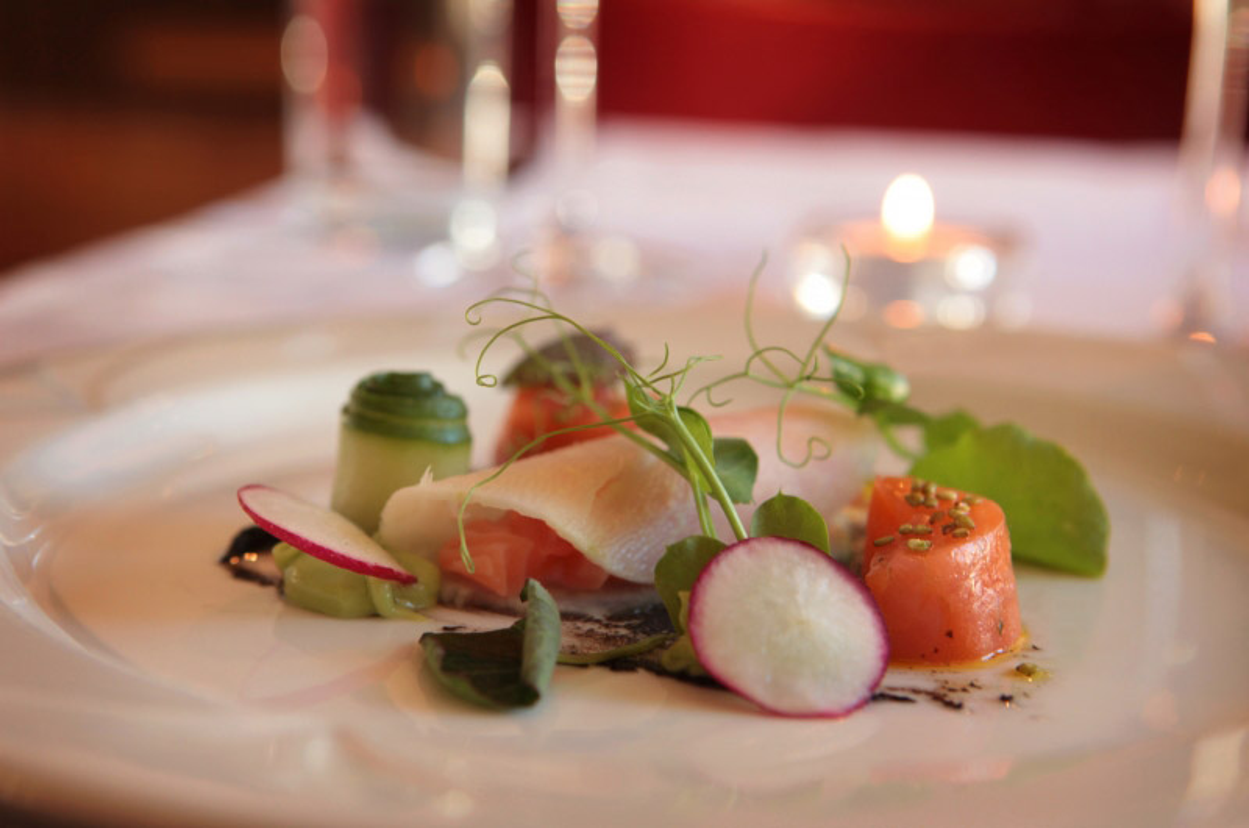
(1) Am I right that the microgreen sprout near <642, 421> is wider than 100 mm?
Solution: no
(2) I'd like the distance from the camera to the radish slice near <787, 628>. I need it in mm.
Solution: approx. 304 mm
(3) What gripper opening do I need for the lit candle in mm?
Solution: approx. 55 mm
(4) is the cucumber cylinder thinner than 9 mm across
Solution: no
